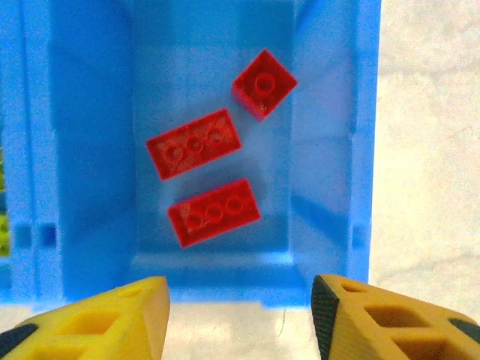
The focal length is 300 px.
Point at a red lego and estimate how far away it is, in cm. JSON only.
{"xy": [227, 208], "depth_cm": 21.9}
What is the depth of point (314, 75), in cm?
18.7
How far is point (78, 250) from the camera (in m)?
0.15
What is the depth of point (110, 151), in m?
0.19
